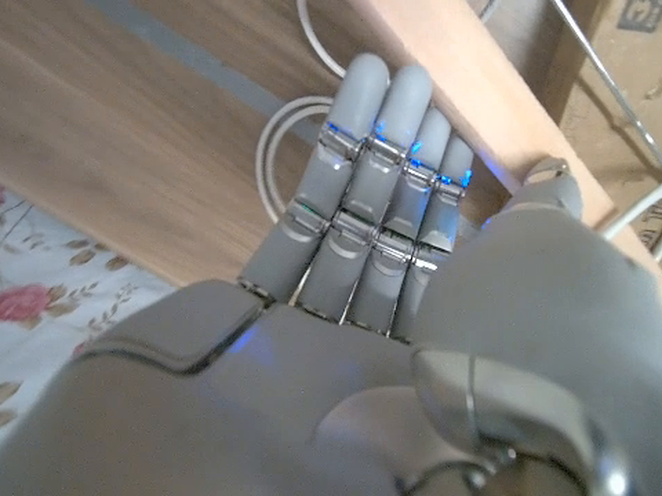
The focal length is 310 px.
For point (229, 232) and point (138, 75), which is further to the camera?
point (229, 232)

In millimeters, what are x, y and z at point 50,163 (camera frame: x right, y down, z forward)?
(-295, -83, 382)

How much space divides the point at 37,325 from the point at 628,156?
20.52 inches

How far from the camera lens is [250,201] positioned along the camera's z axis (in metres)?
0.320

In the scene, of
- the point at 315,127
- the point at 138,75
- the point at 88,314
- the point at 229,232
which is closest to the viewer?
the point at 315,127

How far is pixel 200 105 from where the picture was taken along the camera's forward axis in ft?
0.946

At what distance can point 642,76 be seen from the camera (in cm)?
12.7

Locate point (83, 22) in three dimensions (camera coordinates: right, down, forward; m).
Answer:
(-0.197, -0.168, 0.289)

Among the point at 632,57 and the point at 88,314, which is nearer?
the point at 632,57

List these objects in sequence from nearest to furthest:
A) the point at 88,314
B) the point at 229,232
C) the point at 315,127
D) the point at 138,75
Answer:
the point at 315,127 → the point at 138,75 → the point at 229,232 → the point at 88,314

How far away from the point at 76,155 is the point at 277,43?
25.7 cm

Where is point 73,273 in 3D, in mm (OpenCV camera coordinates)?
(-301, 29, 417)

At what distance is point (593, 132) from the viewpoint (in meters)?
0.143

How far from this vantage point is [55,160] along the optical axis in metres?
0.377

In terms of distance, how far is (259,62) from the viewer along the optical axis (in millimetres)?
253

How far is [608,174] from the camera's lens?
14.8cm

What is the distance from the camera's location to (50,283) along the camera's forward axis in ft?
1.313

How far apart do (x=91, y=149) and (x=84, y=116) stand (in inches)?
1.21

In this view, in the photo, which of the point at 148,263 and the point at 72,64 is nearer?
the point at 72,64

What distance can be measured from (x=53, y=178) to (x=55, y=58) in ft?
0.425

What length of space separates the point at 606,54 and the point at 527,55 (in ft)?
0.226

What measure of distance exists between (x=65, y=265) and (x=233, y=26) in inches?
13.59

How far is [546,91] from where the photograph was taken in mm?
179
